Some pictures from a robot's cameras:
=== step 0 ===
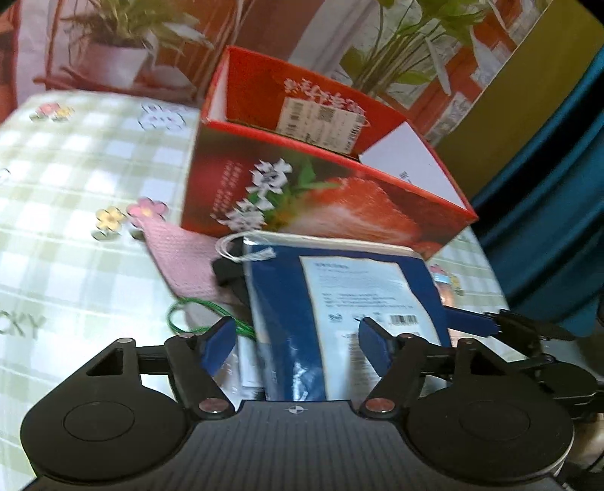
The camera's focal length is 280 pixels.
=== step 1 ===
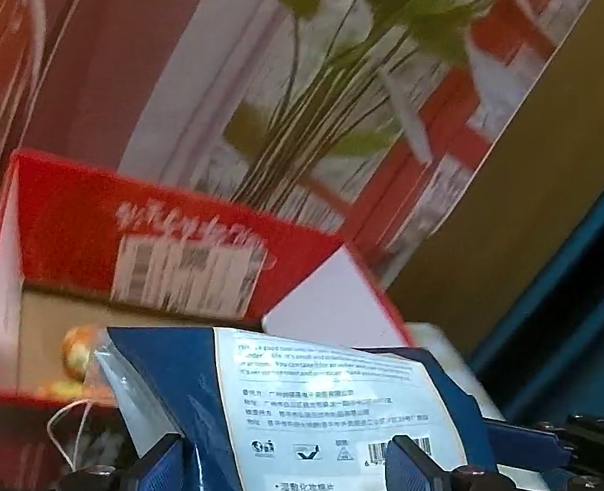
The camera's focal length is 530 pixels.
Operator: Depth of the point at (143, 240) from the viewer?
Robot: 42.1 cm
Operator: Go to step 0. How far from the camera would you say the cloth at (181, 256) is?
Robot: 23.0 cm
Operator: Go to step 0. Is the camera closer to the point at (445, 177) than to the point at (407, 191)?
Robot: no
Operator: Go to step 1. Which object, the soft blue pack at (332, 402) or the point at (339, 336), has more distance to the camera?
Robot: the point at (339, 336)
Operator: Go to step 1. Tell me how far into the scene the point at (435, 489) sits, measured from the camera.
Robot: 9.8 cm
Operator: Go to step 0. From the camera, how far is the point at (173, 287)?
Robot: 21.5 cm
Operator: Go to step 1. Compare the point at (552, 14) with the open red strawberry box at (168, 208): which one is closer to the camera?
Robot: the open red strawberry box at (168, 208)
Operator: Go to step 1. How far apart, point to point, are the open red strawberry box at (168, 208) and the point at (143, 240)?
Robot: 3.3 cm
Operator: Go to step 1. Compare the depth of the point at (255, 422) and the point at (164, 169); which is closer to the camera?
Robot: the point at (255, 422)
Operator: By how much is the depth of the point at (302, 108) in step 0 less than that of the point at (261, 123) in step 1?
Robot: 19.8 cm
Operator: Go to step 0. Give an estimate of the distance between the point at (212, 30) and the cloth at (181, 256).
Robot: 40.3 cm
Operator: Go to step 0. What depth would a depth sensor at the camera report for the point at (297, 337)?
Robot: 16.2 cm
